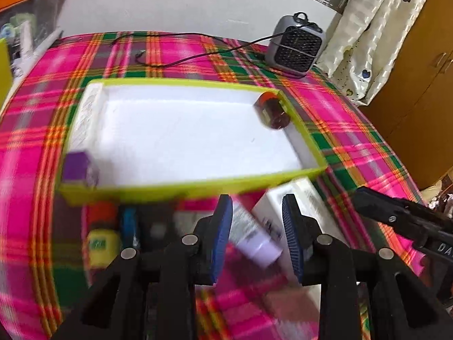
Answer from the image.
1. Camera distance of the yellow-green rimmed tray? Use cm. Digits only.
16.6
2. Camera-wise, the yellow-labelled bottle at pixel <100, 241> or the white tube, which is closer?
yellow-labelled bottle
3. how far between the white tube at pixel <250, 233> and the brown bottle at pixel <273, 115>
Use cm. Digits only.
16.7
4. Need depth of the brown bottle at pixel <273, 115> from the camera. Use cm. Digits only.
28.3
